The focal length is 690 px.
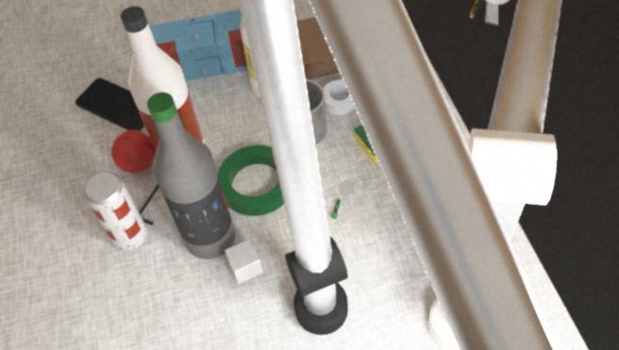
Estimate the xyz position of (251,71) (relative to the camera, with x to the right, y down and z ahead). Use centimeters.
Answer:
(-9.4, -16.8, 110.9)

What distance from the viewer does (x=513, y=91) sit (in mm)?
628

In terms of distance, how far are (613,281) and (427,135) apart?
1.723 m

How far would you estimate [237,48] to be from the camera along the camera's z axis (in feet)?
3.763

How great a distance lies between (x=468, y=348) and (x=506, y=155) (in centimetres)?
27.9

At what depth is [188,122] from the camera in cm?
98.8

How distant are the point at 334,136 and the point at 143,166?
0.302 metres

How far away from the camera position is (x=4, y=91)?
1202 millimetres

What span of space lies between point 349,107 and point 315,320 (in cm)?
37.9

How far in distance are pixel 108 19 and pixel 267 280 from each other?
0.642 meters

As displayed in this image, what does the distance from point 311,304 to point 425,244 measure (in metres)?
0.562

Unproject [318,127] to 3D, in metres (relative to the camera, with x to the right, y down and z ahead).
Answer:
(0.014, -0.073, 1.061)

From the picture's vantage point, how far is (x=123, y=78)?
1201mm

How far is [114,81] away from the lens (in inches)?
47.19

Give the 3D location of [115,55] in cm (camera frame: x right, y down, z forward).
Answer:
(-35.2, -21.7, 123.6)

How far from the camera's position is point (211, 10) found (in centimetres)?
128.6

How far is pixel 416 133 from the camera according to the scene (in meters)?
0.318

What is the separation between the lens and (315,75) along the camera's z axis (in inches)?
45.87
